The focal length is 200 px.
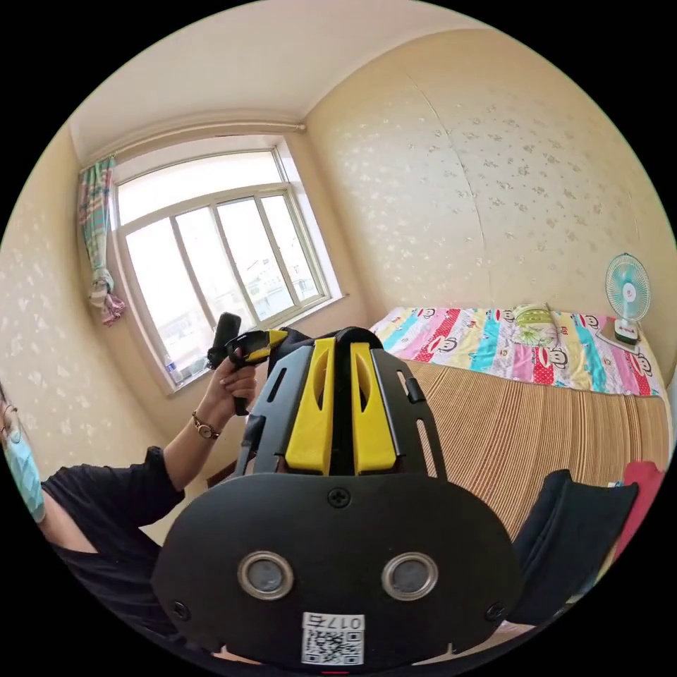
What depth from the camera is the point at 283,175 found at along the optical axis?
1.635 meters

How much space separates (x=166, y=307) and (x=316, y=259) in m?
1.488

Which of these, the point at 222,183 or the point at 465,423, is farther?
the point at 222,183

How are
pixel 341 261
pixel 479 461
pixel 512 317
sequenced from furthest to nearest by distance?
pixel 341 261 > pixel 512 317 > pixel 479 461

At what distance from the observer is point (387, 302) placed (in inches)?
78.86

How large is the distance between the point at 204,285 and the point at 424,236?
1.860 meters

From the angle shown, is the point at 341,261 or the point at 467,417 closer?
the point at 467,417

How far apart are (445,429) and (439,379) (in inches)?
11.52

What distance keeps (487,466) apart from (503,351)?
0.660m

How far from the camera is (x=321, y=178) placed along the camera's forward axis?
170.4 centimetres

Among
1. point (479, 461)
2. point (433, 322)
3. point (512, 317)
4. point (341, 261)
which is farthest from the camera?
point (341, 261)

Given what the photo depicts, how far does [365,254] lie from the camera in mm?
1892

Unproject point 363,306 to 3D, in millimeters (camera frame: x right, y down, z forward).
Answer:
(270, -439, 2175)

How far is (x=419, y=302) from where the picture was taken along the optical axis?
1.729 metres

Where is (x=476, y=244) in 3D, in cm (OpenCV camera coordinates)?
(97.2, -71.8, 109.5)

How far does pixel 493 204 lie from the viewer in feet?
2.811

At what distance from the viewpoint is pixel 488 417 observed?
0.588 metres

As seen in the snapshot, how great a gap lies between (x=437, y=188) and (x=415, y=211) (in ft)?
0.869

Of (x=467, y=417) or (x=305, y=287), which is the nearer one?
(x=467, y=417)

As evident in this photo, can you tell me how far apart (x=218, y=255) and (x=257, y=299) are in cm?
53.3

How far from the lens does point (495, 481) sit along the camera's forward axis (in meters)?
0.390

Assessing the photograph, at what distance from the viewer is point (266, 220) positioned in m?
1.649

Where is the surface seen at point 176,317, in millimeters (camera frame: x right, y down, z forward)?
(-1313, -227, 1272)
